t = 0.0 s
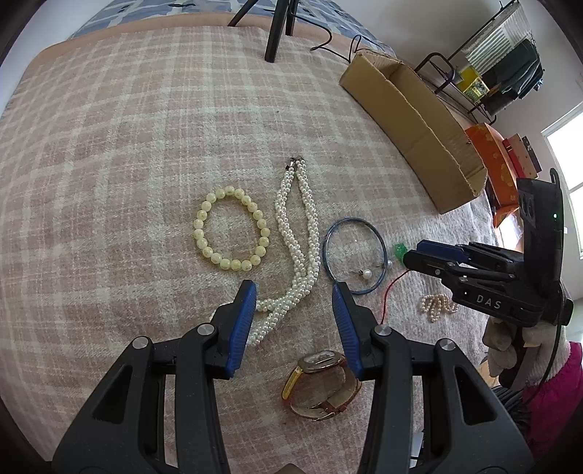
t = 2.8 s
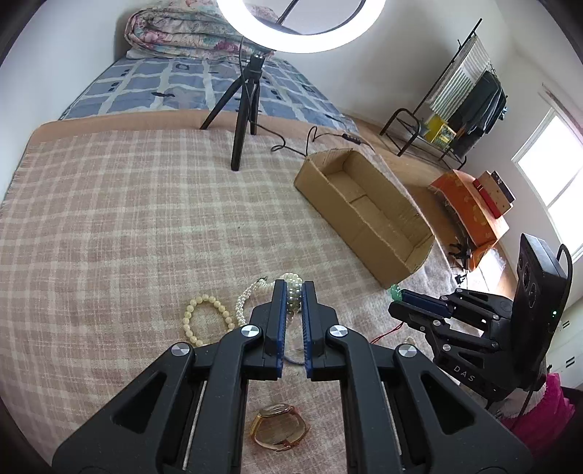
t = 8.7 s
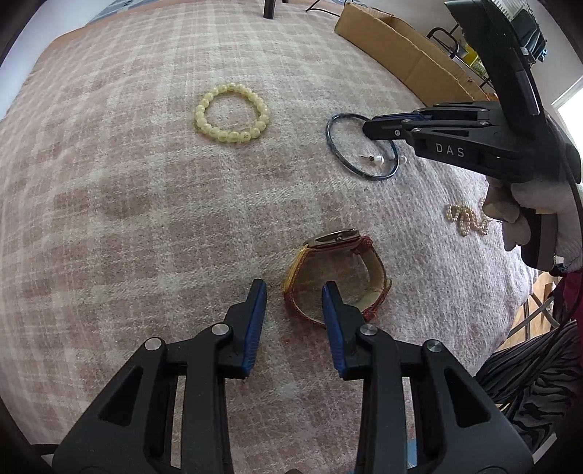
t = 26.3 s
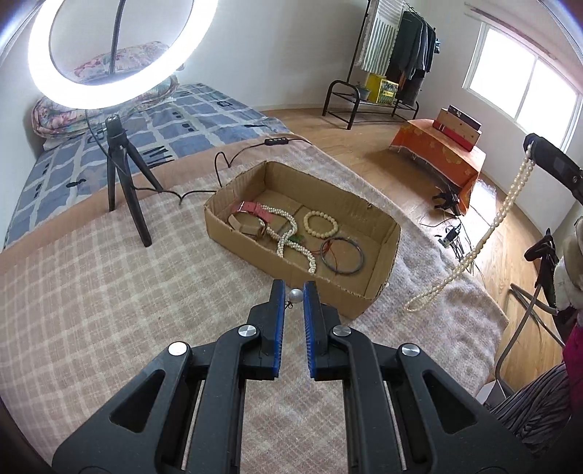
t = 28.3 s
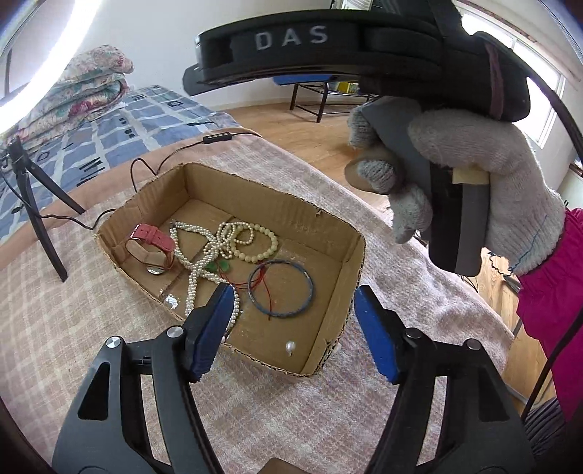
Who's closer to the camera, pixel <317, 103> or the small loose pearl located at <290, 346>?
That's the small loose pearl located at <290, 346>.
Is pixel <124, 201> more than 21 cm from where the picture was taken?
Yes
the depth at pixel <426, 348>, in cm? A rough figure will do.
About 6 cm from the camera.
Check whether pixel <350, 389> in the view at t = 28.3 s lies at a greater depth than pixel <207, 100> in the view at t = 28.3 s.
No
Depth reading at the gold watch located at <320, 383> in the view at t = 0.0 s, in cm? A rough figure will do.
Looks like 15 cm.
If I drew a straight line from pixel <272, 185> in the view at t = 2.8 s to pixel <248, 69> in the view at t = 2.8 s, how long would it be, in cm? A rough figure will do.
About 20 cm.
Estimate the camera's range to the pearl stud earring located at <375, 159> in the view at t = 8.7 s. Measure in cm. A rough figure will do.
Around 16 cm.
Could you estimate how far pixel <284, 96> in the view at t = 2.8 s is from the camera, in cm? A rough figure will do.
Looks like 71 cm.
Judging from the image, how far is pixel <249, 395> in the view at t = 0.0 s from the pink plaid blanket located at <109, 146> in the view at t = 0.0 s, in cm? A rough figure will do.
Roughly 23 cm in a straight line.
